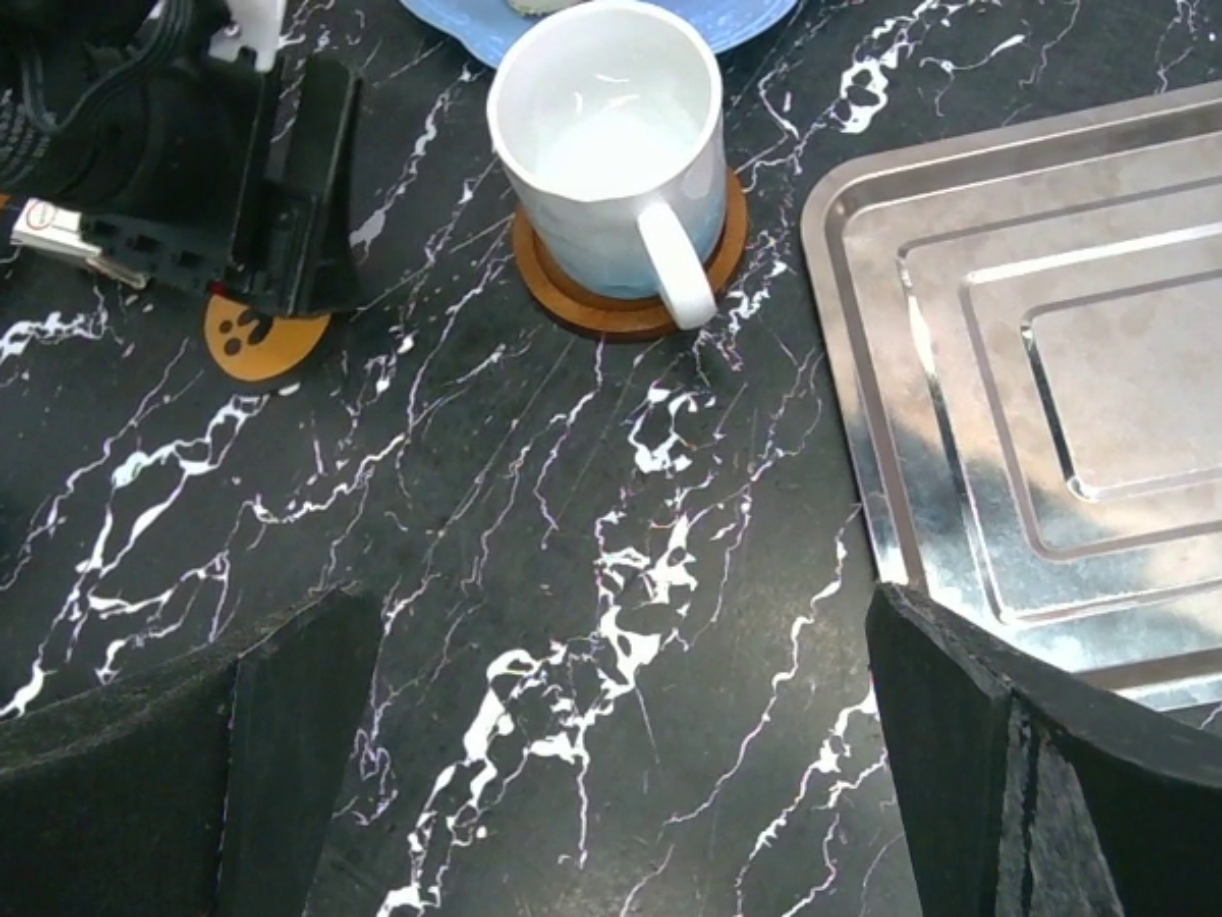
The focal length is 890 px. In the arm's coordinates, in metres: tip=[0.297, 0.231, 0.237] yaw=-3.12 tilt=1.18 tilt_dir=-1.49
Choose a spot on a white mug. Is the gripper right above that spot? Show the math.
White mug: pixel (605, 100)
Spot straight below the gripper: (724, 703)
Error right in the picture ~ -0.029 m
Error up in the picture ~ 0.218 m
Picture right, in the arm's axes = (cos(yaw), sin(yaw)) = (cos(-3.12), sin(-3.12)) = (-1.000, -0.022)
Picture up, in the arm's axes = (-sin(yaw), cos(yaw)) = (0.022, -1.000)
Move = error right * picture right + error up * picture up = -0.029 * (-1.000, -0.022) + 0.218 * (0.022, -1.000) = (0.034, -0.217) m
Goal = tip + move = (0.297, 0.231) + (0.034, -0.217) = (0.331, 0.014) m
Length of the move = sqrt(0.034**2 + (-0.217)**2) = 0.220 m
Lined up (within 0.02 m)? 0.220 >= 0.02, so no
